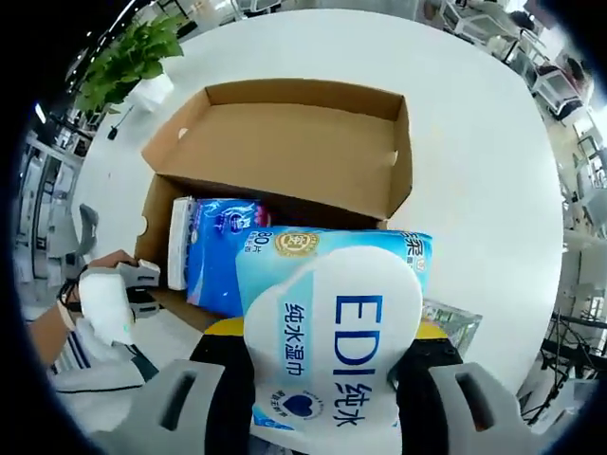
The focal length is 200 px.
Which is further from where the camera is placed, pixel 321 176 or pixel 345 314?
pixel 321 176

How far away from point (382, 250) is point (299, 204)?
12.3cm

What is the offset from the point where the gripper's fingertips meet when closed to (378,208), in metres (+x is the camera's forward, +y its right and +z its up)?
(0.033, 0.040, 0.075)

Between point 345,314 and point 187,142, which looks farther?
point 187,142

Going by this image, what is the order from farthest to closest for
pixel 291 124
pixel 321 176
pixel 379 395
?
pixel 291 124 → pixel 321 176 → pixel 379 395

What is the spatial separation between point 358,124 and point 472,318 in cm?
31.0

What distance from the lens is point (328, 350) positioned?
68mm

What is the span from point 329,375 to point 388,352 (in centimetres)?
2.6

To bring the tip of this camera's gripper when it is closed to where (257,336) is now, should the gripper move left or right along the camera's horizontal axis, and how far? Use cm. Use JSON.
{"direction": "left", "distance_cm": 3.5}

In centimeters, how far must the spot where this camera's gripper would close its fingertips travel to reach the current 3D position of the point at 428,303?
16.0

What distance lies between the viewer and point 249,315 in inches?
2.82

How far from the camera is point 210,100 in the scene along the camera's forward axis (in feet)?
0.773

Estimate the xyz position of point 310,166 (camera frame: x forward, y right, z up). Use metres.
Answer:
(0.182, -0.006, 0.062)

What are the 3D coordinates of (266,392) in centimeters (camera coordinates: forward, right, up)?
(6.7, -2.3, -7.4)

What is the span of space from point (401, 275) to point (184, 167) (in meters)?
0.245

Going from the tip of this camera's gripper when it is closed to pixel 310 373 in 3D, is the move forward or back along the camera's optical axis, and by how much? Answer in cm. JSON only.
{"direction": "back", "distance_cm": 6.0}

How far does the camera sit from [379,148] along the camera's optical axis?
0.189 metres

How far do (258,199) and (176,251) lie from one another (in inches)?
5.03

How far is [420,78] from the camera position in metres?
0.270

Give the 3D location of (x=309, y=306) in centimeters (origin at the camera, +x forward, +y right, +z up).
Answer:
(7.0, -0.3, -2.8)

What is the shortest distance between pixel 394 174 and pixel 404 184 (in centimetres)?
3.8

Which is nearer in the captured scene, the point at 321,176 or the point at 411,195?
the point at 321,176

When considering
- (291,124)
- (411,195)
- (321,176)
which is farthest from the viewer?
(411,195)

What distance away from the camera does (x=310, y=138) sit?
19.8 centimetres

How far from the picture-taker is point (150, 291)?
183 mm

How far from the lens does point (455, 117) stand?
25.0 centimetres

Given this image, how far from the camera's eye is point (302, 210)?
0.648ft
